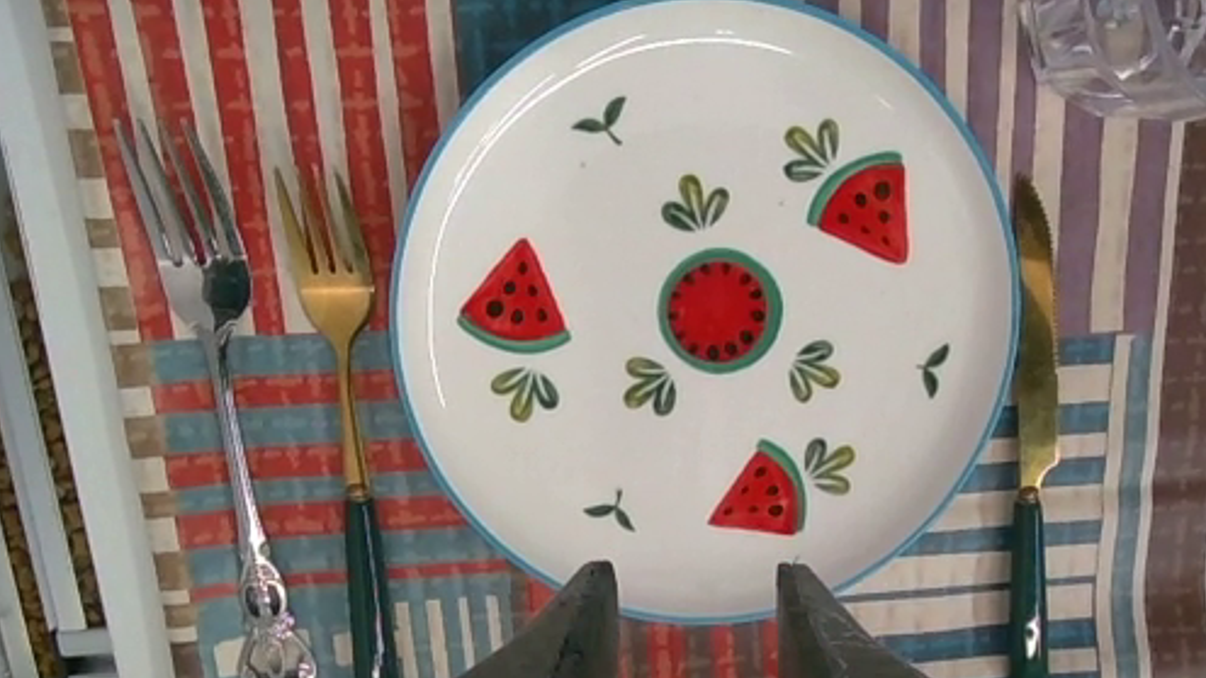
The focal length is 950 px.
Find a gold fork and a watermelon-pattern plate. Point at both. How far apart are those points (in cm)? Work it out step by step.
Gold fork: pixel (329, 258), depth ≈ 30.4 cm
Watermelon-pattern plate: pixel (708, 266), depth ≈ 31.6 cm
Offset across the image ≈ 12.2 cm
Depth offset = 31.6 - 30.4 = 1.2 cm
Total distance = √(offset across the image² + depth offset²) = √(12.2² + 1.2²) = 12.3 cm
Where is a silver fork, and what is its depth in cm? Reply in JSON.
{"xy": [195, 236], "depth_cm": 29.5}
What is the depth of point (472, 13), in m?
0.292
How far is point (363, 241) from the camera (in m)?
0.306
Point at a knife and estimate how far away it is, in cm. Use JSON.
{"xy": [1037, 326], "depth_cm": 33.9}
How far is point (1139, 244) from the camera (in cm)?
33.9
